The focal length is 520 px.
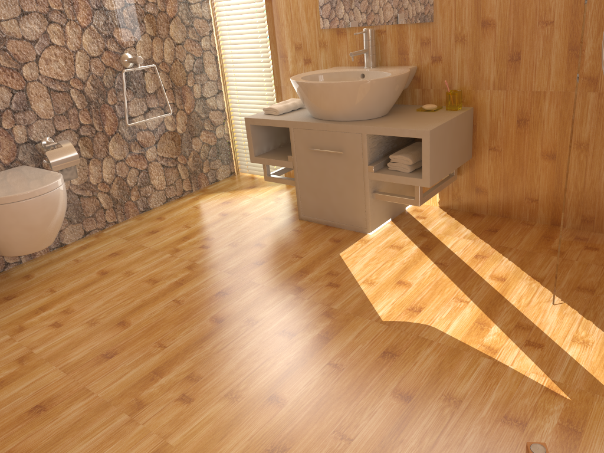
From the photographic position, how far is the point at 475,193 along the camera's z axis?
2.81 metres

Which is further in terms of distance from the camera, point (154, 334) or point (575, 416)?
point (154, 334)

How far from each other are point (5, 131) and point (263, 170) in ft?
4.41

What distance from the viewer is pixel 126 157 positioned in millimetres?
3149

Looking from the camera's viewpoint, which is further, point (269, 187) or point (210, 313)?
point (269, 187)

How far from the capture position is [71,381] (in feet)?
6.01

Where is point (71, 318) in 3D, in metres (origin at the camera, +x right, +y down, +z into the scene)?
(-0.98, 0.39, 2.23)

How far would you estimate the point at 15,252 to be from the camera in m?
2.43

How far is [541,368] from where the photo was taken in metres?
1.66

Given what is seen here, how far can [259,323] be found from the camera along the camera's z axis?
2056 millimetres

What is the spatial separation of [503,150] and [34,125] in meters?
2.40

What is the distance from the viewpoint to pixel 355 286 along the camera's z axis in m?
2.25

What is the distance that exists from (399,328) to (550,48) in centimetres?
144

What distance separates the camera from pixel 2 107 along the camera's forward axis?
256 cm

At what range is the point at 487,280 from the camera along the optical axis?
219 cm

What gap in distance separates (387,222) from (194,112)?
1.54 meters

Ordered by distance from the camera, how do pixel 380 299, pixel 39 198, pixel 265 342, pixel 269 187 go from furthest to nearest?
pixel 269 187, pixel 39 198, pixel 380 299, pixel 265 342

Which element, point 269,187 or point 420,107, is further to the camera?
point 269,187

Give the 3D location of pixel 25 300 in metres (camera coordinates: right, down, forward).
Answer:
(-1.28, 0.34, 2.42)

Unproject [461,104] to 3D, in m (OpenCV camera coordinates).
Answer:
(0.80, -0.61, 2.62)

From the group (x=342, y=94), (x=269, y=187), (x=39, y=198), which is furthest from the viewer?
(x=269, y=187)

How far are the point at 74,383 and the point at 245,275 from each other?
2.85 feet

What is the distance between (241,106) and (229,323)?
2002 millimetres
